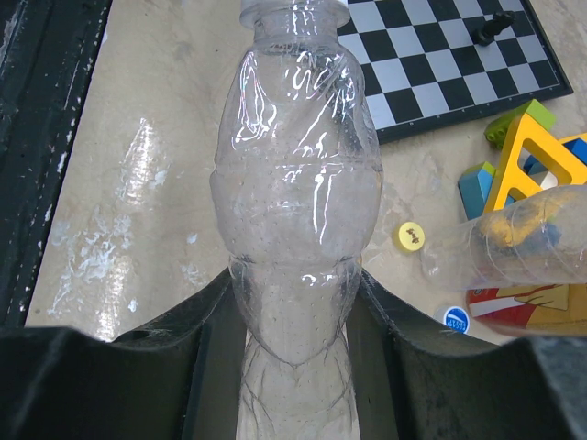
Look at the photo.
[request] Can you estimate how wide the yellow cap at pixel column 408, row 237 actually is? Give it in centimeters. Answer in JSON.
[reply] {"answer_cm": 3.1}
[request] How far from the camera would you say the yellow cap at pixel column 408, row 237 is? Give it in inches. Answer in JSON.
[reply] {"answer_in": 13.8}
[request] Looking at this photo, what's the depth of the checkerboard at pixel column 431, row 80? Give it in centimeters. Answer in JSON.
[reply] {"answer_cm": 38.7}
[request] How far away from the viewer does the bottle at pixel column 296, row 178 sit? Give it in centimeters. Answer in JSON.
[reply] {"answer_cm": 9.1}
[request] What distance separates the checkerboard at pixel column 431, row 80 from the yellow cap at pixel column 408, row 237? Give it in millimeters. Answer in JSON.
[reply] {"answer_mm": 177}
